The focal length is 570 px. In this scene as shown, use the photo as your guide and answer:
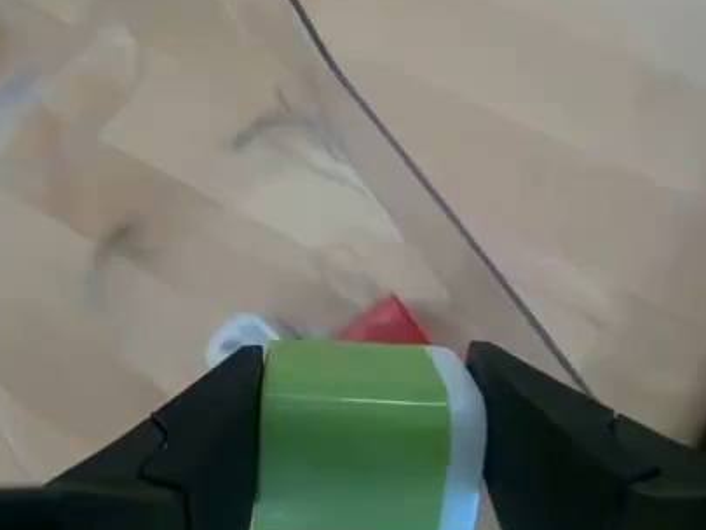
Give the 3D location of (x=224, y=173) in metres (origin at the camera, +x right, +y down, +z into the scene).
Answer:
(-0.064, -0.045, 0.278)

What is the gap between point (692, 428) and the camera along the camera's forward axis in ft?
0.784

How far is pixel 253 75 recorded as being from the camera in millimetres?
282

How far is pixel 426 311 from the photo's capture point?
0.258 meters

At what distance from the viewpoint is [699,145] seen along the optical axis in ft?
0.823

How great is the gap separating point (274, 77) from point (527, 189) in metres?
0.133

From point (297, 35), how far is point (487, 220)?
0.130m

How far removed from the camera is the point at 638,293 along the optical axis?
0.813 ft

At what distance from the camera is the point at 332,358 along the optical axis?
0.346 ft

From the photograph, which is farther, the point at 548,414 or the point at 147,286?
the point at 147,286

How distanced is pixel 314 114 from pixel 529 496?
225 millimetres

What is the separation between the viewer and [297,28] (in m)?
0.281

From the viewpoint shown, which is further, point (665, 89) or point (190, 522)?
point (665, 89)

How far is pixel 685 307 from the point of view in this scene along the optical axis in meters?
0.245

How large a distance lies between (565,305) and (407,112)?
113mm

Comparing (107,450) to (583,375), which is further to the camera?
(583,375)

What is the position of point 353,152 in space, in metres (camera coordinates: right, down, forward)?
(0.000, -0.053, 0.271)

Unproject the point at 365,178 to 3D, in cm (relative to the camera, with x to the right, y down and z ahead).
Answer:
(0.5, -4.1, 26.9)

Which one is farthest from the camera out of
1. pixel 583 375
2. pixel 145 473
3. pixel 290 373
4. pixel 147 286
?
pixel 147 286

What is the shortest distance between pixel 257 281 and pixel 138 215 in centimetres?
7.2

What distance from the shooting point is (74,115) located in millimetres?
293

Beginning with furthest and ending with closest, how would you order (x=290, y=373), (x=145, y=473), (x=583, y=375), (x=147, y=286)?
(x=147, y=286) → (x=583, y=375) → (x=290, y=373) → (x=145, y=473)
